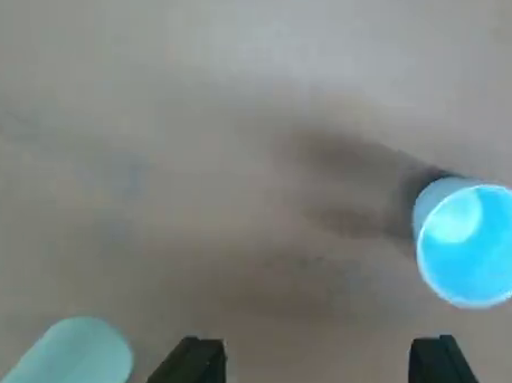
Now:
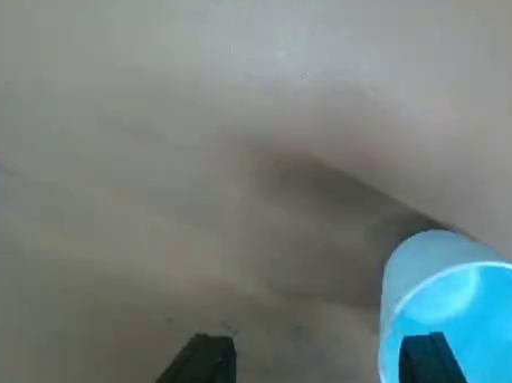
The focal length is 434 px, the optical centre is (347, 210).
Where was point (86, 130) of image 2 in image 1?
[203, 135]
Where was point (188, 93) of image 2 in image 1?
[270, 102]
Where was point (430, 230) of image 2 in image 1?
[442, 178]
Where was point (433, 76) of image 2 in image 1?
[435, 71]
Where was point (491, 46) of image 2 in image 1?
[473, 45]
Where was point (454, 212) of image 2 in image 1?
[460, 164]
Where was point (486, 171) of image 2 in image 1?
[479, 132]
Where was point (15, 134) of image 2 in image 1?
[157, 144]
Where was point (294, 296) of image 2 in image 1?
[354, 235]
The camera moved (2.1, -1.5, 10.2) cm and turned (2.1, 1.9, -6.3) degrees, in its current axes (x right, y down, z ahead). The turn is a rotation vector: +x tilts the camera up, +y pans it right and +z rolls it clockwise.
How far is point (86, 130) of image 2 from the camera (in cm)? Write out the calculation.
Match in image 1: (203, 135)
Lens distortion: small
With the camera's turn undone = (203, 135) rotated by (-2.1, -1.9, 6.3) degrees = (196, 134)
Shift in x = 196 − 86 = 110 px
Pixels from centre = 196 − 347 = -151 px
Depth = (focal length × move right − pixels from centre × move ahead) / shift = (434 × 2.1 − (-151) × 10.2) / 110 = (911.4 − (-1540.2)) / 110 = 2451.6 / 110 = 22.3 cm
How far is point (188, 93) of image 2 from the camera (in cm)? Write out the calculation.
Match in image 1: (270, 102)
Lens distortion: small
With the camera's turn undone = (270, 102) rotated by (-2.1, -1.9, 6.3) degrees = (267, 110)
Shift in x = 267 − 188 = 79 px
Pixels from centre = 267 − 347 = -80 px
Depth = (focal length × move right − pixels from centre × move ahead) / shift = (434 × 2.1 − (-80) × 10.2) / 79 = (911.4 − (-816)) / 79 = 1727.4 / 79 = 21.9 cm
